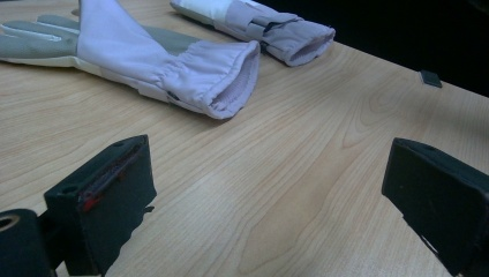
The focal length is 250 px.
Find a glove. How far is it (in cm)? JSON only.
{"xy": [194, 73], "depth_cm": 19.7}
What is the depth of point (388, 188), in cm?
8.9
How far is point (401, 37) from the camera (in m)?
0.378
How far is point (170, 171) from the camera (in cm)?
15.9
